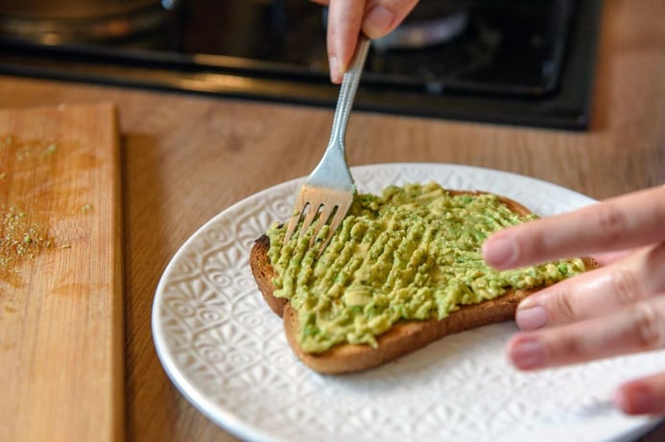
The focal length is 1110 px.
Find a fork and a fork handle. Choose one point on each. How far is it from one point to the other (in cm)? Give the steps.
Fork: at (332, 166), depth ≈ 46.8 cm
Fork handle: at (348, 92), depth ≈ 46.9 cm
Difference across the image ≈ 3.2 cm
Depth difference = 46.9 - 46.8 = 0.1 cm
Total distance = sqrt(difference across the image^2 + depth difference^2) = sqrt(3.2^2 + 0.1^2) = 3.2 cm
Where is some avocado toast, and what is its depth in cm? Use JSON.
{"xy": [394, 275], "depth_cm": 41.8}
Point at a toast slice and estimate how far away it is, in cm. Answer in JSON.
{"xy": [399, 332], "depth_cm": 40.4}
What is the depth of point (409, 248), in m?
0.434
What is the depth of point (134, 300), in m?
0.452
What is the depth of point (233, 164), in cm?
55.9
